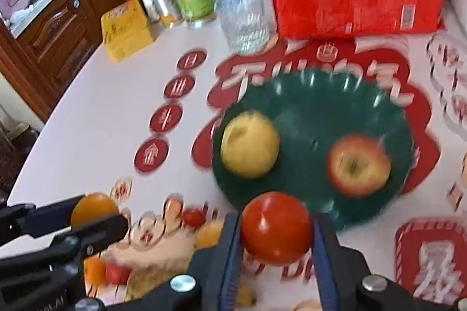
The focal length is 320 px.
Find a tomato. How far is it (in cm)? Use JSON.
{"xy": [276, 228], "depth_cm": 10.8}
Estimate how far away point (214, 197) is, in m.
0.379
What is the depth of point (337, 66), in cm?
48.1
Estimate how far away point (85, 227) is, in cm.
15.1
